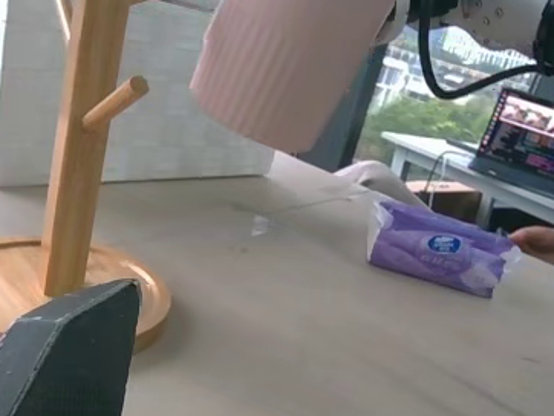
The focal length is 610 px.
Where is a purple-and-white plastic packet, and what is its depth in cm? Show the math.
Location: (413, 240)
Edge pixels: (369, 228), (504, 267)
Size in pixels = sqrt((504 - 369)**2 + (267 - 228)**2) = 141 px
Physical size ~ 12.6 cm
Depth = focal length * physical size / size in pixels = 610 * 12.6 / 141 = 54.5 cm
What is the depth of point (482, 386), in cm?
39.7
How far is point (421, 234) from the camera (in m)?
0.545
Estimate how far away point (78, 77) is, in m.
0.300
